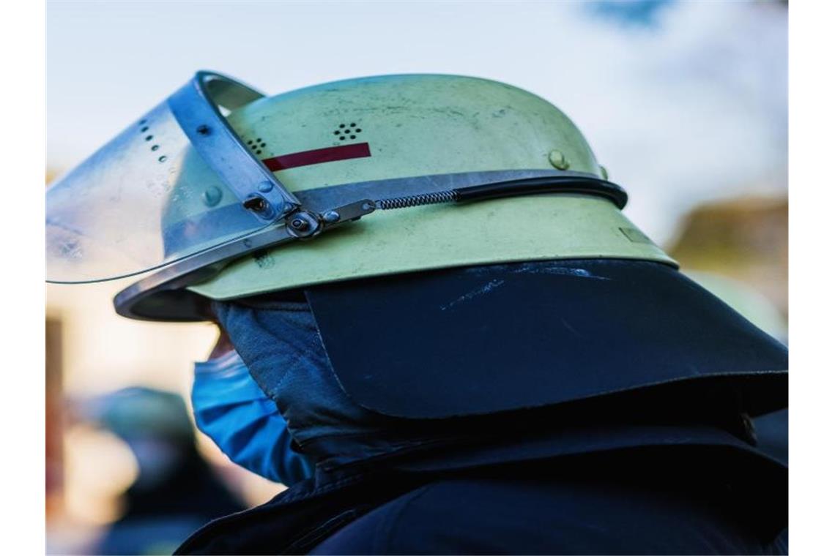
For this image, is the metal spring less than 21 in away from the camera?
no
Give the depth of the light green helmet @ (401, 171) relative to the camera.
34.7 in
how far apart the metal spring @ (417, 200) and the blue face mask @ (245, 421)
7.4 in
From this vantage point, how far off is the blue face mask @ (245, 421)?
37.2 in
The black fabric neck cover is how far from the camera?
31.3 in
Could you estimate how far point (560, 279) is from the camera?
33.2 in
Measure the straight-line distance from the light green helmet @ (401, 171) to the black fabric neck cover @ (499, 352).
5.6 in
